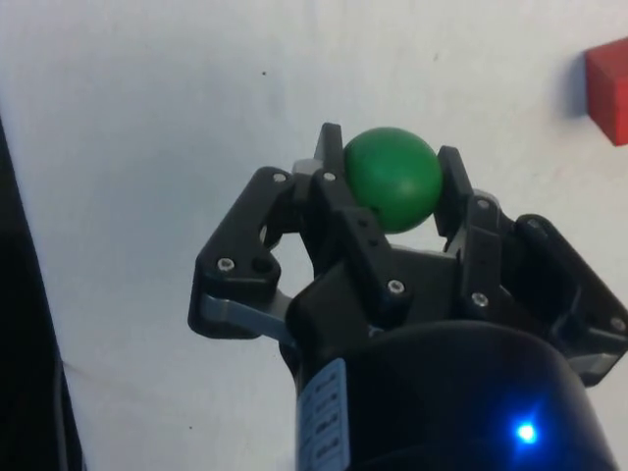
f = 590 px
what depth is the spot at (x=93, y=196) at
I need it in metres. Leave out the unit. 0.461
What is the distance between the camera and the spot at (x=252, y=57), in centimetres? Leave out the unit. 39.4
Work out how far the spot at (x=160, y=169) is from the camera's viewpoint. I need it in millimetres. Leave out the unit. 446
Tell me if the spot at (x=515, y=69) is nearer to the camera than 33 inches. Yes.
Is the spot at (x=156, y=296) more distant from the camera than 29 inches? No.
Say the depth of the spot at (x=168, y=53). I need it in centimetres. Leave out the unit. 39.2
